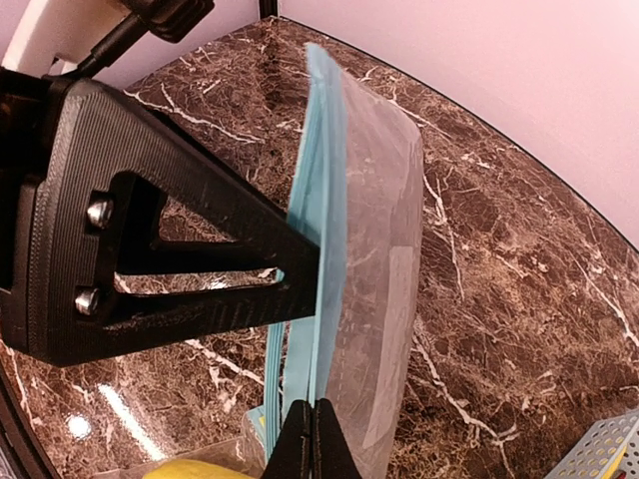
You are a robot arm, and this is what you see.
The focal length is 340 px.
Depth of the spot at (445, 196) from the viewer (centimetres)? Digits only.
38.8
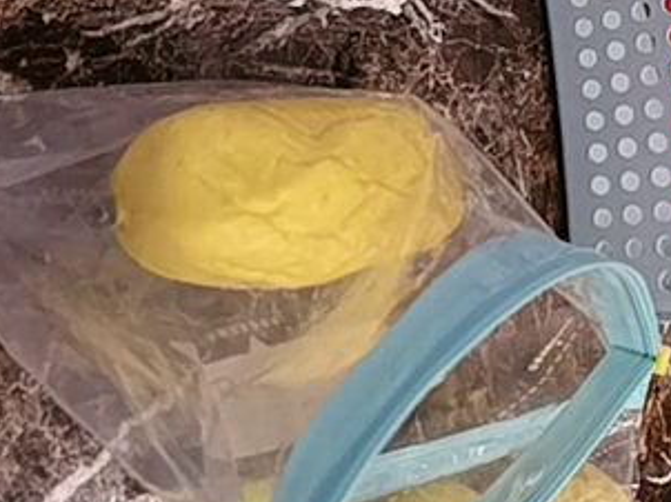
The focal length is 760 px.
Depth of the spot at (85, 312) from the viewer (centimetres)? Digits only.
17.3
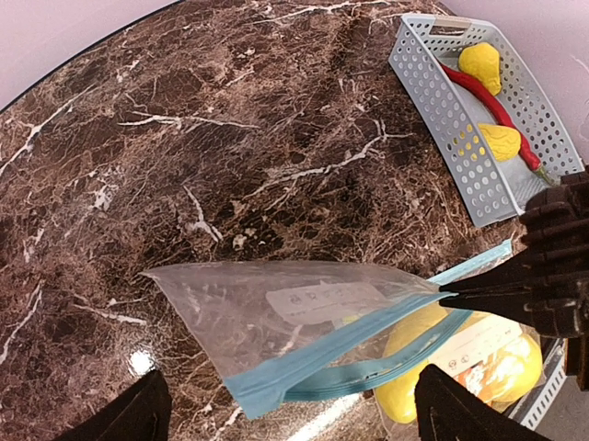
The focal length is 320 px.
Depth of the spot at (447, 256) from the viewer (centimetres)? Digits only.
33.0
